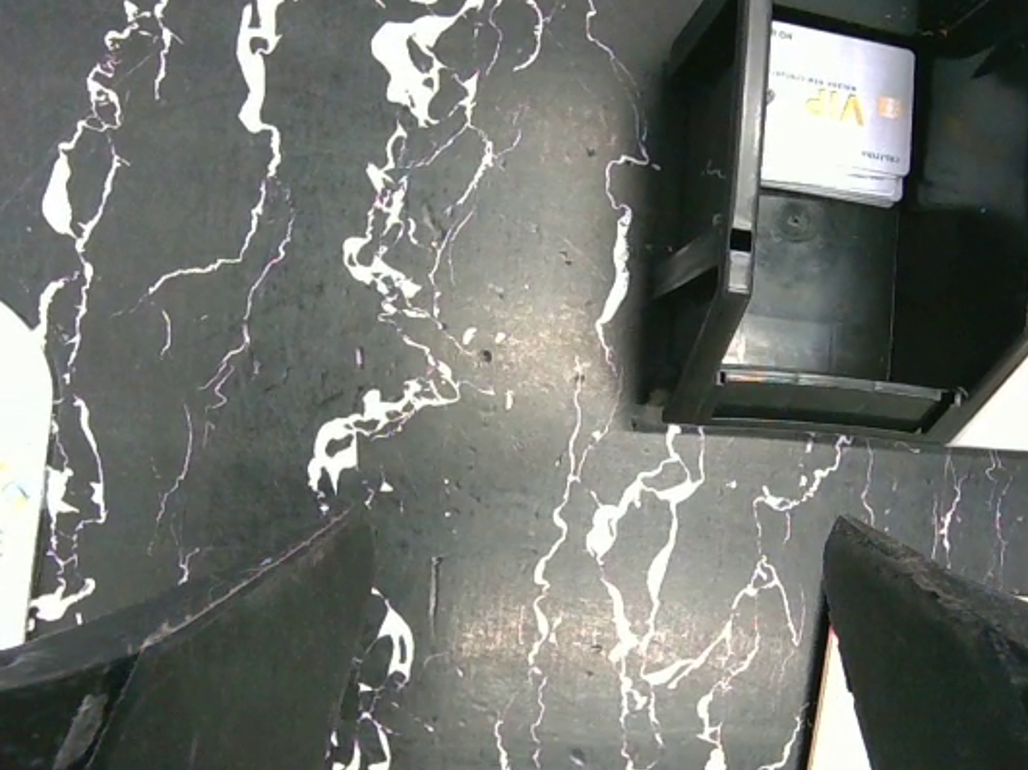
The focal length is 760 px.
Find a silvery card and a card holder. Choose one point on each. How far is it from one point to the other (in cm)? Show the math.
Silvery card: at (837, 117), depth ≈ 31.0 cm
Card holder: at (823, 310), depth ≈ 32.2 cm
Offset in the image plane ≈ 7.8 cm
Depth offset = 32.2 - 31.0 = 1.2 cm
Straight-line distance = √(offset in the image plane² + depth offset²) = √(7.8² + 1.2²) = 7.9 cm
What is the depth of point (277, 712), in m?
0.11
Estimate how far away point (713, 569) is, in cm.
31.2
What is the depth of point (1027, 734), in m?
0.08
